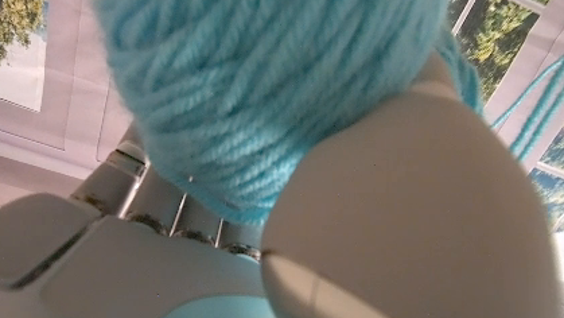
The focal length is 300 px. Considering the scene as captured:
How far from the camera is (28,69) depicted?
0.422 meters

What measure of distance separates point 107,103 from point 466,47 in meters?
0.592

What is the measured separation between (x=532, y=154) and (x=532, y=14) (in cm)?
23.0

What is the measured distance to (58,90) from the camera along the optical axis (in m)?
0.441

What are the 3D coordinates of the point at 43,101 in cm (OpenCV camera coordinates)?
(-39.9, -9.0, 44.2)

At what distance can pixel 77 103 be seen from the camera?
453mm

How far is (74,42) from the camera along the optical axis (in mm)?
421

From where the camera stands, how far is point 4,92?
0.426 metres

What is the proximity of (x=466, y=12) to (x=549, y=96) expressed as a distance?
21.6 centimetres

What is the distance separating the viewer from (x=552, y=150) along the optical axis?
641 millimetres

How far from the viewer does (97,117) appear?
467mm

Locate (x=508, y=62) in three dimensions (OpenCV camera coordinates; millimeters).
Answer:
(360, -145, 565)

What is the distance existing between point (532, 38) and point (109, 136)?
0.710 metres

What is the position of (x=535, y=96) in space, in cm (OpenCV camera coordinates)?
(42.0, -9.8, 59.6)

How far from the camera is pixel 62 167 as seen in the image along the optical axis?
49.0 cm

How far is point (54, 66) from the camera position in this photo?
1.403 feet
